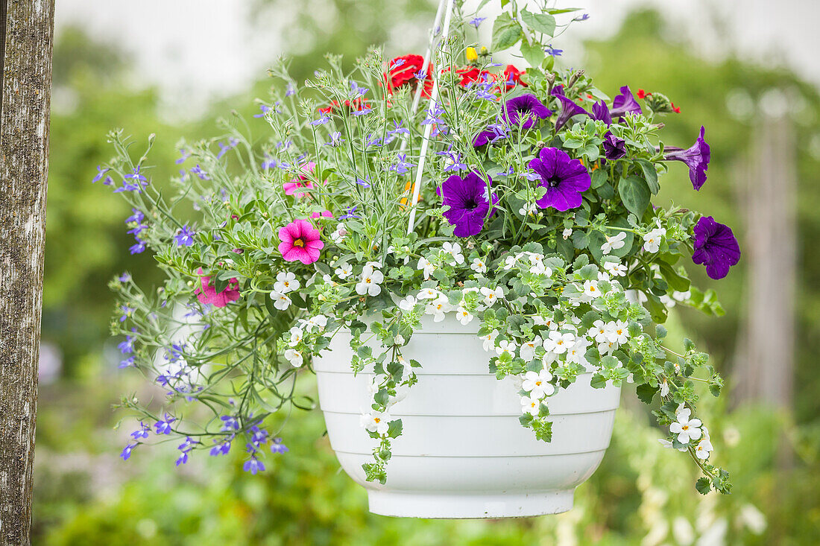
Input: please estimate depth for the white flower cluster at x=689, y=433
[1] 0.606 m
[2] 0.912 m
Output: [2]
Input: Please tell me the depth of the wooden post at x=768, y=268 as seen from the camera.
[1] 7.029 m
[2] 3.854 m
Output: [2]
Input: How far is the dark purple bloom at x=467, y=202 from me, looking through this camera?
[1] 0.947 m
[2] 0.433 m
Output: [1]
Input: Distance of the wooden post at x=768, y=268 relative to the surface at x=537, y=383?
[1] 3.206 m
[2] 6.726 m
[3] 29.598 m
[4] 14.110 m
Output: [1]
Input: How far back from the lens is the surface at x=504, y=237?
[1] 1.898 m
[2] 7.008 m
[3] 0.988 m
[4] 3.648 m
Output: [3]
Input: What's the distance to the white plastic planter at x=464, y=432 from the camera position?
[1] 0.947 m
[2] 1.385 m
Output: [1]
Input: how far away is the hanging basket base at x=469, y=504 from the camera in this shot
[1] 0.525 m
[2] 0.966 m
Output: [2]
